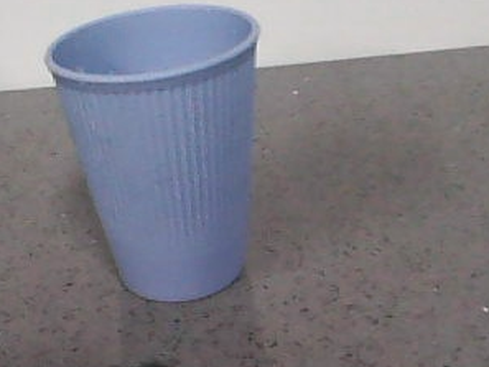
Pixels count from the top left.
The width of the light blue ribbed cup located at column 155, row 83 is 65 mm.
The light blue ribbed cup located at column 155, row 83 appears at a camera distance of 271 mm.
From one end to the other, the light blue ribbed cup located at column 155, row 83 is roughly 121 mm.
